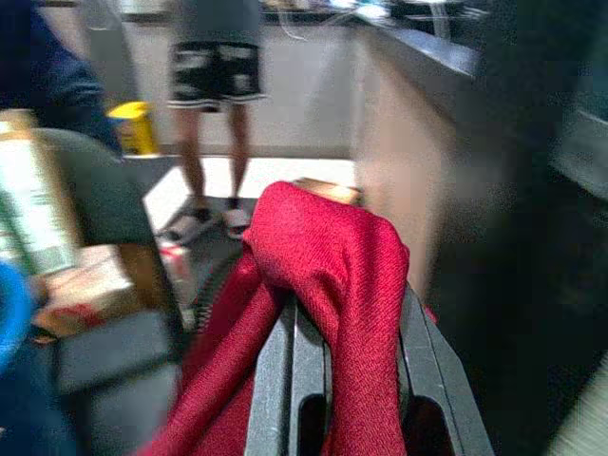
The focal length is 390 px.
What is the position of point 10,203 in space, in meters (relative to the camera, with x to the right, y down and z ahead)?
(-0.320, -0.021, 0.416)

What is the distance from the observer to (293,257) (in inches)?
3.11

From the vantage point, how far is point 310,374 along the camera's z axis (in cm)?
6.5

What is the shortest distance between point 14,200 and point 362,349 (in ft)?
1.584

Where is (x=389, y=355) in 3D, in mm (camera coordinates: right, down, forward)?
(15, 23, 66)

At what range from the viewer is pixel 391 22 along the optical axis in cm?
88.0

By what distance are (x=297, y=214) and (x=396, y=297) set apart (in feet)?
0.103

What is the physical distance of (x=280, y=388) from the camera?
6.4cm

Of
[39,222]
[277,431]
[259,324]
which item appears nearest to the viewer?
[277,431]

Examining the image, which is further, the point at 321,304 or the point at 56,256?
the point at 56,256

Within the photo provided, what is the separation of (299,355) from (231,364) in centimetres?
2.7

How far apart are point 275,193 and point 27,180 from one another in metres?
0.438

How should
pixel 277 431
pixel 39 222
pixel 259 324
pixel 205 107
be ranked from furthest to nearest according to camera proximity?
pixel 205 107
pixel 39 222
pixel 259 324
pixel 277 431

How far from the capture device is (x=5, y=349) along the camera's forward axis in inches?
9.62

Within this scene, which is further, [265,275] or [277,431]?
[265,275]

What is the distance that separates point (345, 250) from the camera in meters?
0.078

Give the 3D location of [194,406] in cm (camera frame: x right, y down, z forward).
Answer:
(-2.6, 4.3, 9.0)

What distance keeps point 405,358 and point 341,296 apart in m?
0.016

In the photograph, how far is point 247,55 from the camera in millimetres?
1148

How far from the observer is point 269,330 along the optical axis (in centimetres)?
8.6

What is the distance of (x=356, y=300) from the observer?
2.75 inches

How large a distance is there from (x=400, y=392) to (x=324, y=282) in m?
0.023

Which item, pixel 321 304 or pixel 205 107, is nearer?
pixel 321 304
